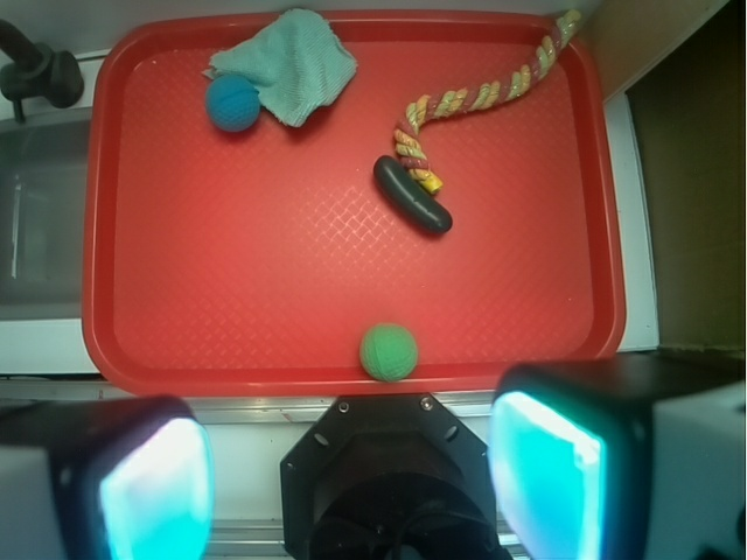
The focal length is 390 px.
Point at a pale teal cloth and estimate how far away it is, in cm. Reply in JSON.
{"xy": [293, 64], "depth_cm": 27.8}
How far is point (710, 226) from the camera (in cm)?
25.4
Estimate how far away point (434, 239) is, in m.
0.30
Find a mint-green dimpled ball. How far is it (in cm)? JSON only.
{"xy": [388, 351], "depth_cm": 25.2}
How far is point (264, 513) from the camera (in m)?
0.28
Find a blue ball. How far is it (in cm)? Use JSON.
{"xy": [231, 102], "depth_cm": 26.4}
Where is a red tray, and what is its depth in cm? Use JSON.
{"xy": [235, 293], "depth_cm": 28.8}
